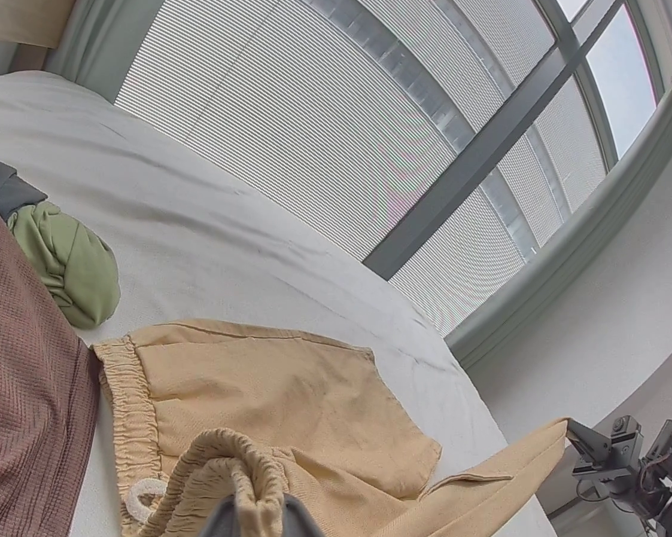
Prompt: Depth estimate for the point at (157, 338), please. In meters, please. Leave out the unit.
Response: 0.21

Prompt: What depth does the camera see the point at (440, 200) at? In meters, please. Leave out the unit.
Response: 1.47

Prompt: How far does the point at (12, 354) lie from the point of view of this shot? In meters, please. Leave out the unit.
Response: 0.11

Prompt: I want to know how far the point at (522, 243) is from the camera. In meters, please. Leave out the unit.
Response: 1.75

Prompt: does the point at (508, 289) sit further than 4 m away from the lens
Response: nope

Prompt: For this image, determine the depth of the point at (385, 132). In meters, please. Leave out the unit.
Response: 1.31

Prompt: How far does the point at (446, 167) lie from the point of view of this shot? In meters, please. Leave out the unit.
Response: 1.50

